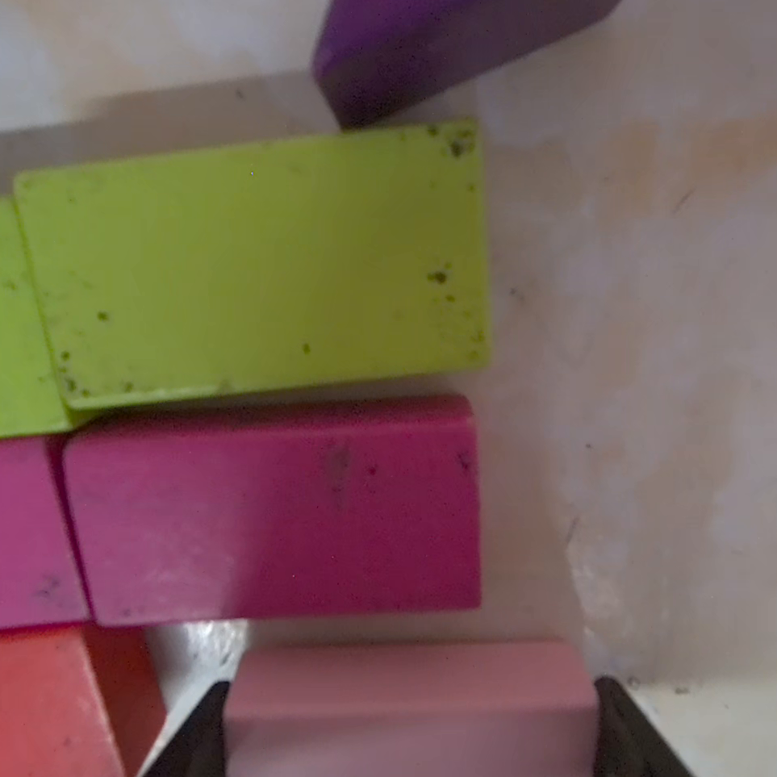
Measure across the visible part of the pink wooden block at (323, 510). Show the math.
Physical size ≈ 6.0 cm
Edge pixels: (75, 526), (477, 501)
Size in the image = √((477 - 75)² + (526 - 501)²) = 403 px
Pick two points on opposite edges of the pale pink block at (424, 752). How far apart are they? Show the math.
Physical size ≈ 5.7 cm
Edge pixels: (228, 757), (595, 748)
Size in the image = √((595 - 228)² + (757 - 748)²) = 367 px
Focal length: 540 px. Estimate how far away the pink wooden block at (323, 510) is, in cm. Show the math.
Distance from the camera = focal length · physical size / size in the image = 540 · 6.0 / 403 = 8.0 cm
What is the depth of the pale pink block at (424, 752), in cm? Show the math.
Distance from the camera = focal length · physical size / size in the image = 540 · 5.7 / 367 = 8.4 cm
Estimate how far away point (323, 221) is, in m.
0.070
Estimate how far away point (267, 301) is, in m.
0.072
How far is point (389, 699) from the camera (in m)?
0.084
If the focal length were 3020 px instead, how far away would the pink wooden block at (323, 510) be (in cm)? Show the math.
Distance from the camera = focal length · physical size / size in the image = 3020 · 6.0 / 403 = 45.0 cm
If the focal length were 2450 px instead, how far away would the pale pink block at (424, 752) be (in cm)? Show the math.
Distance from the camera = focal length · physical size / size in the image = 2450 · 5.7 / 367 = 38.1 cm
